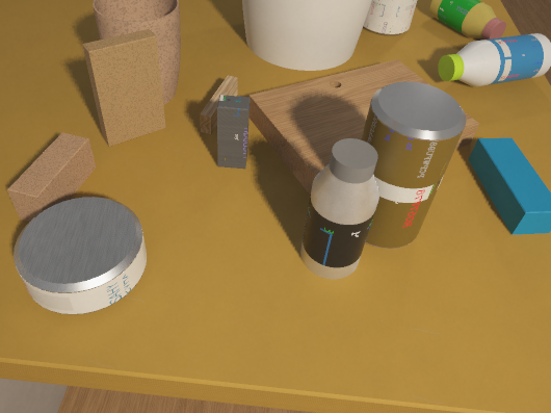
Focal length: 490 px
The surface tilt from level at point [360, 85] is 0 deg.
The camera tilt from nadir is 43 deg.
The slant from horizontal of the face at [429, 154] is 90 deg.
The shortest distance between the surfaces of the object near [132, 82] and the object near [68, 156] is 3 centimetres.
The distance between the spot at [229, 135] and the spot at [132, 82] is 10 centimetres.
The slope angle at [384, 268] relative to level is 0 deg.
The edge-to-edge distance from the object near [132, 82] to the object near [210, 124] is 3 centimetres.
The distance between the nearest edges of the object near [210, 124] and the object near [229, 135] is 3 centimetres.
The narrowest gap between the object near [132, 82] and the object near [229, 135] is 7 centimetres.
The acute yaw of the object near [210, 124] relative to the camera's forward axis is 12 deg.
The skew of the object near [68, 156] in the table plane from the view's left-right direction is 75 deg.
